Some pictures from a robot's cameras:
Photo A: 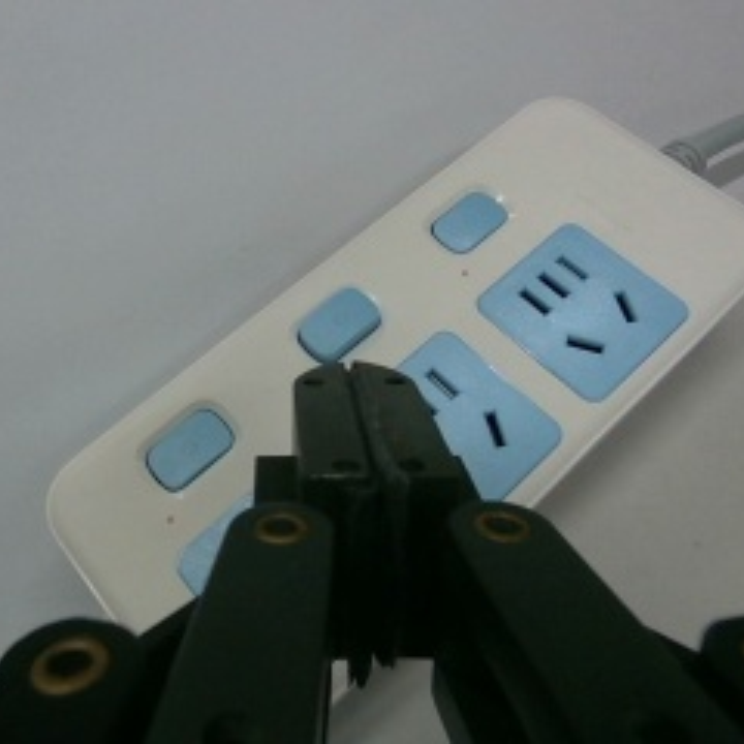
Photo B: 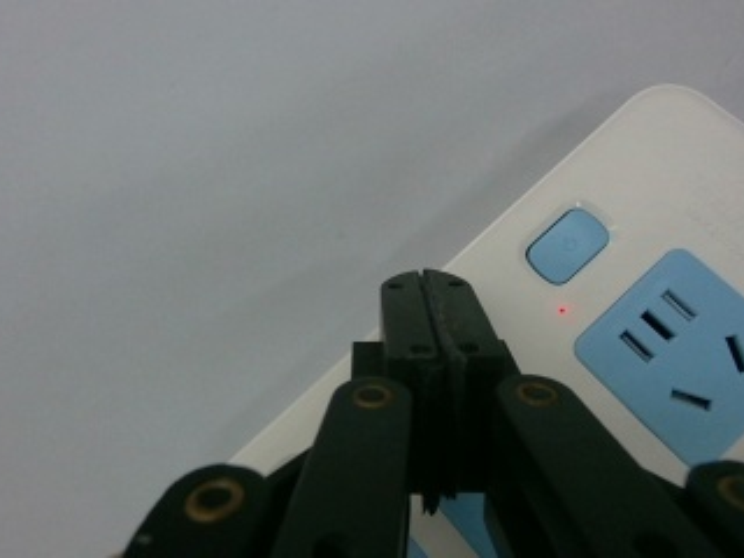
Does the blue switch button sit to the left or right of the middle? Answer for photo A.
left
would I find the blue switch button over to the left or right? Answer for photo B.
right
